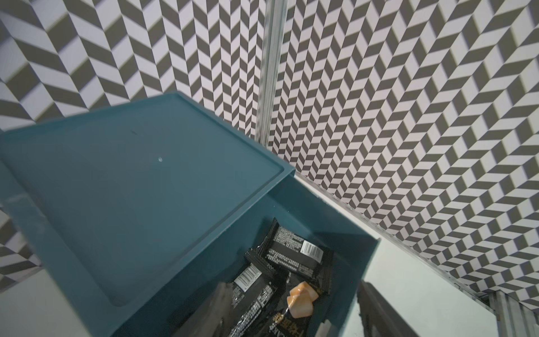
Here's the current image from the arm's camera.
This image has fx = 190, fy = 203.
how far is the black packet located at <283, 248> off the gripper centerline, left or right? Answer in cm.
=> 0.1 cm right
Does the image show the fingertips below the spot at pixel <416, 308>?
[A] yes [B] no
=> B
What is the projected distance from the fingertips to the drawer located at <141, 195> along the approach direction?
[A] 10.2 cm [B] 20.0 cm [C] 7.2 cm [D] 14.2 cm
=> C
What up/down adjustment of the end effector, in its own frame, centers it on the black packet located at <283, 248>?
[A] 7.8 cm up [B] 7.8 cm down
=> B
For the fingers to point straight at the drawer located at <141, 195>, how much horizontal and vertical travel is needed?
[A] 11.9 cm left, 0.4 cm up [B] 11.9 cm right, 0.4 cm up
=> A
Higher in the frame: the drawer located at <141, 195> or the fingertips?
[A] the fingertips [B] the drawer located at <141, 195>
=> B
